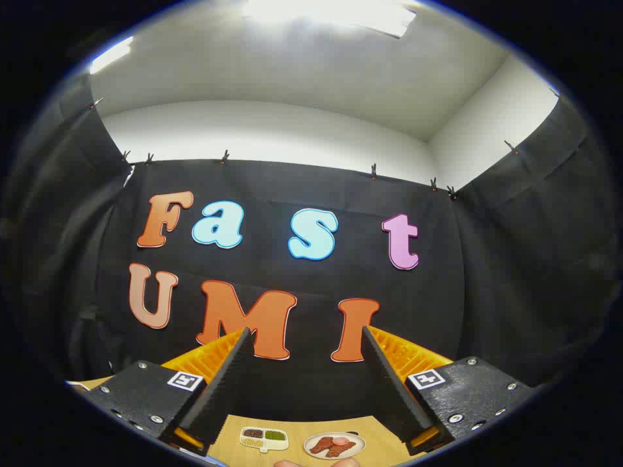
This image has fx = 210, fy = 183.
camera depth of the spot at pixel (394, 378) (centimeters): 7.7
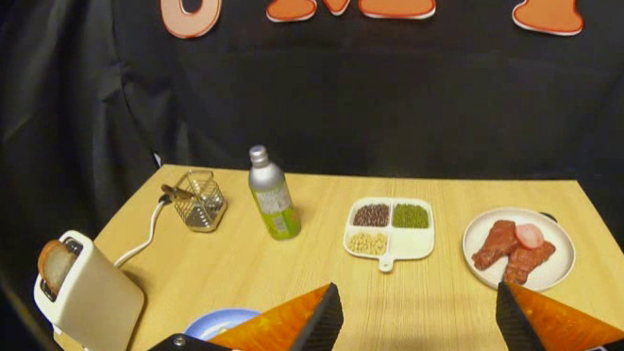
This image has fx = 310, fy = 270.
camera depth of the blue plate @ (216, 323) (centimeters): 40.9
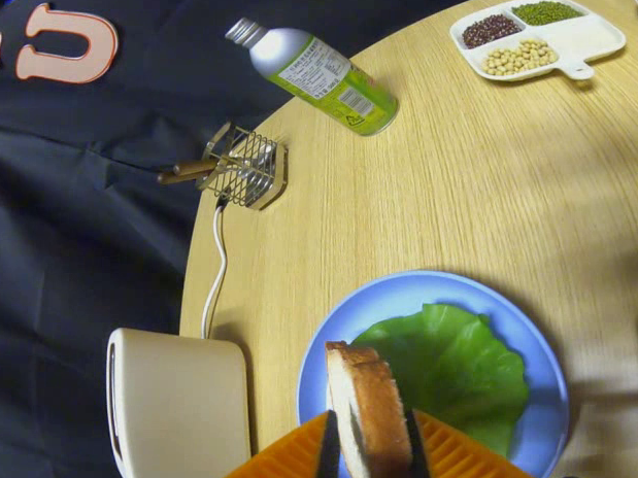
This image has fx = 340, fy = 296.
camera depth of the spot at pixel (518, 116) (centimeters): 22.3
